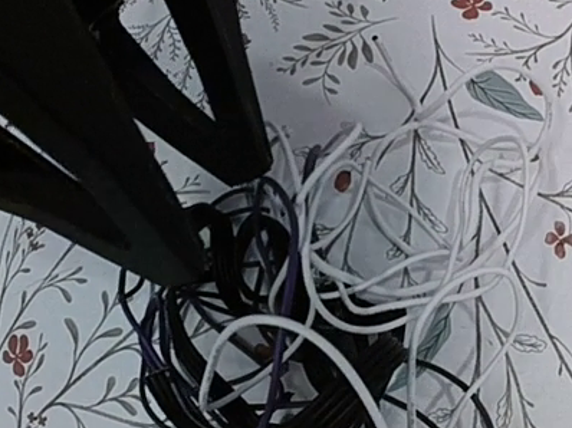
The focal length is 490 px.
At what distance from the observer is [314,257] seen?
15.3 centimetres

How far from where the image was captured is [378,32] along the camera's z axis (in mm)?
193

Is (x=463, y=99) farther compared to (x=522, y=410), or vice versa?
(x=463, y=99)

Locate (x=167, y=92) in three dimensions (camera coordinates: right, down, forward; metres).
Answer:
(-0.031, -0.032, 0.122)

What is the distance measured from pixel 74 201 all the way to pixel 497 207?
0.13 metres

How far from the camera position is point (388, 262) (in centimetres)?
15.8

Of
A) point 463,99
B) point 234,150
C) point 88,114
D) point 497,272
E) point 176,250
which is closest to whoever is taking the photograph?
point 88,114

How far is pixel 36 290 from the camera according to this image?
0.576 ft

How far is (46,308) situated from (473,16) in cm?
21.2

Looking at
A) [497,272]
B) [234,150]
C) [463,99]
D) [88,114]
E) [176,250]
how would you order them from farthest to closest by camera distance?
[463,99] → [497,272] → [234,150] → [176,250] → [88,114]

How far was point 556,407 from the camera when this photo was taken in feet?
0.43

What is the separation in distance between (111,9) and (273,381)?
10.6cm

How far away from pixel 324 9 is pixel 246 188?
9.2 cm

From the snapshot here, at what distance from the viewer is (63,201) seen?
9.5cm

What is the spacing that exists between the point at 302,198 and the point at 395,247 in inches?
1.39

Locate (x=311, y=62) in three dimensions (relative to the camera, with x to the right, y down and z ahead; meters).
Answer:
(0.010, -0.061, 0.192)

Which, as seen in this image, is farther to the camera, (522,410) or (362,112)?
(362,112)

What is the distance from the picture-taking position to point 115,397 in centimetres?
15.6

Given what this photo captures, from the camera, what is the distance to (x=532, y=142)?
0.540ft

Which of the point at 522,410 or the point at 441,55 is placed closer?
the point at 522,410

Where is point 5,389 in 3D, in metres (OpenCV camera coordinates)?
(-0.110, 0.069, 0.162)

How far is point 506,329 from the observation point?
14.4 cm
